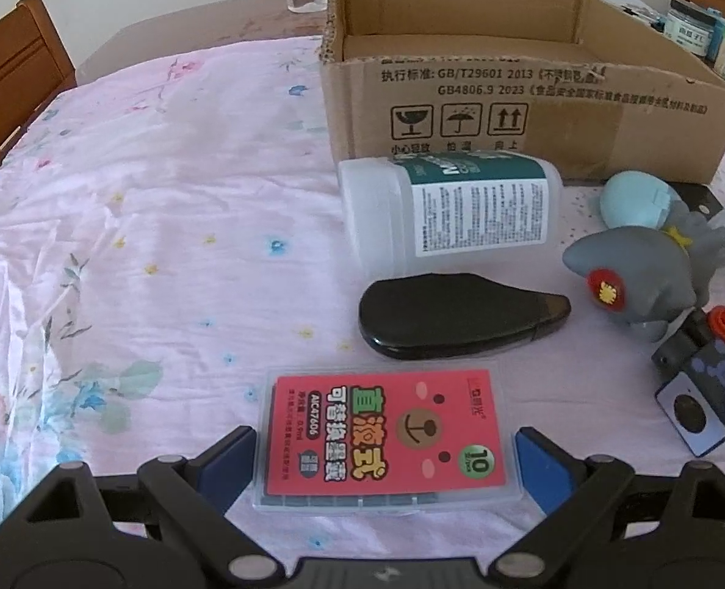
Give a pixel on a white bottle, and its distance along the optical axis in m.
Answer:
(452, 215), 0.158 m

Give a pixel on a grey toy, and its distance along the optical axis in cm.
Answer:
(635, 276), 15.0 cm

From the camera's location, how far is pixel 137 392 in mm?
167

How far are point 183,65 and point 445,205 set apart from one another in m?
0.362

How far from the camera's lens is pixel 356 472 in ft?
0.434

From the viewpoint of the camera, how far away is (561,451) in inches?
4.34

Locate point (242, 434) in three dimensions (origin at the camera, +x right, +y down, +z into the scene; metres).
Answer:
(-0.037, 0.042, 0.131)

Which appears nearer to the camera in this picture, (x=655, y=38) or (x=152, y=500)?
(x=152, y=500)

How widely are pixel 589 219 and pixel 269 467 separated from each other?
201mm

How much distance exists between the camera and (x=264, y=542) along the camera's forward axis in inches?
5.08

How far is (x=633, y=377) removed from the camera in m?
0.161

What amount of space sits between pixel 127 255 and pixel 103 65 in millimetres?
418

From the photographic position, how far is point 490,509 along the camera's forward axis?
13.2 cm

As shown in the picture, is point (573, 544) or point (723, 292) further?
point (723, 292)

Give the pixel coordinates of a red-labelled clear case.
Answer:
(385, 441)

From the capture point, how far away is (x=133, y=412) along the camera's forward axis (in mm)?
161

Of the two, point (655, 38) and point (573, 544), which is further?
point (655, 38)

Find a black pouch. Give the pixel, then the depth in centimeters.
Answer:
(458, 322), 17.1 centimeters

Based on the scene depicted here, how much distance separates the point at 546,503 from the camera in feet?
0.359

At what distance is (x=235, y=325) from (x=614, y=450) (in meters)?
0.160

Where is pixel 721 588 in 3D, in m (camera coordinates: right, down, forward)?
(0.051, 0.041, 0.038)

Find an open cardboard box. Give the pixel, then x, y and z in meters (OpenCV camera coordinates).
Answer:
[525, 99], at (0.077, -0.095, 0.196)
